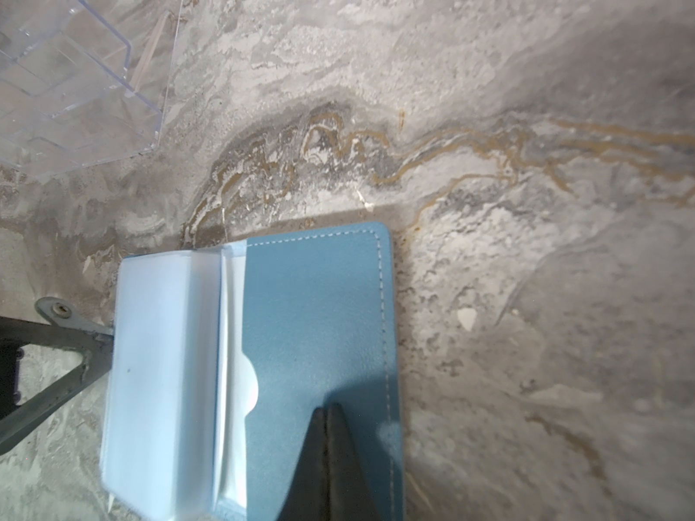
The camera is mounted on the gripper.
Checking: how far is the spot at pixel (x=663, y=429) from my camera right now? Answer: approx. 2.8 in
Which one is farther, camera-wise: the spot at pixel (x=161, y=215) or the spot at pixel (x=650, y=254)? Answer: the spot at pixel (x=161, y=215)
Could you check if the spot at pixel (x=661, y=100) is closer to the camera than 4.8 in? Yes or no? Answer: yes
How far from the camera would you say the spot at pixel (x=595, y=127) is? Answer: approx. 3.2 in
